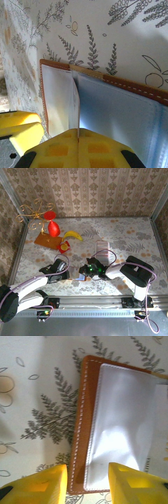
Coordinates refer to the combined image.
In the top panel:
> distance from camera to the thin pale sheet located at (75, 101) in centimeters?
Maybe 11.8 centimeters.
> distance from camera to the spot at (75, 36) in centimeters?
Maybe 11.1 centimeters.
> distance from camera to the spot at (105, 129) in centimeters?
Maybe 9.4 centimeters.
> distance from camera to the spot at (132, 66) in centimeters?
Maybe 7.6 centimeters.
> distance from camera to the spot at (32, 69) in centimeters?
Maybe 21.1 centimeters.
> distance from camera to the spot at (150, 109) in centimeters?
Maybe 6.6 centimeters.
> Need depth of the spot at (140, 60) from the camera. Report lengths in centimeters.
Roughly 7.2 centimeters from the viewpoint.
